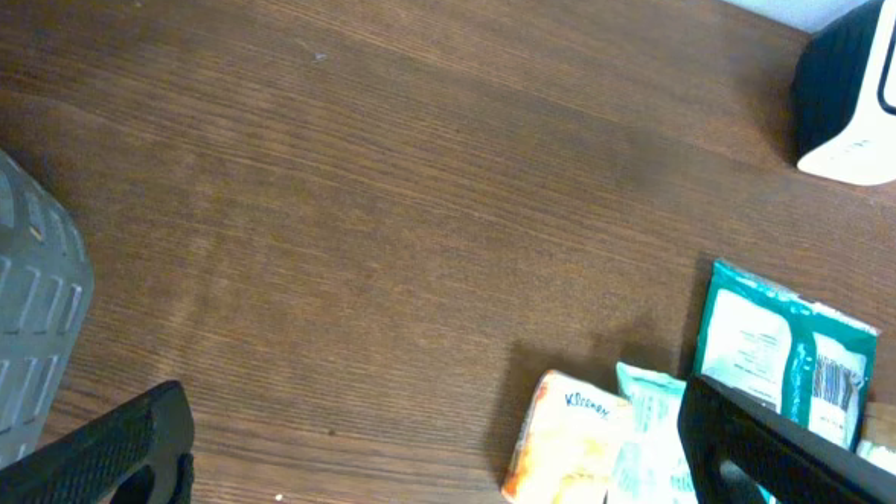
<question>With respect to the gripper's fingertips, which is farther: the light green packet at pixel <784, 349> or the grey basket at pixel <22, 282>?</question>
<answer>the light green packet</answer>
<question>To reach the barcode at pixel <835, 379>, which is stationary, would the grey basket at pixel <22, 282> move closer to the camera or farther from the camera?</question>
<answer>farther</answer>
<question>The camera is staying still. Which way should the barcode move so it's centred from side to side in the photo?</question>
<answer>left</answer>
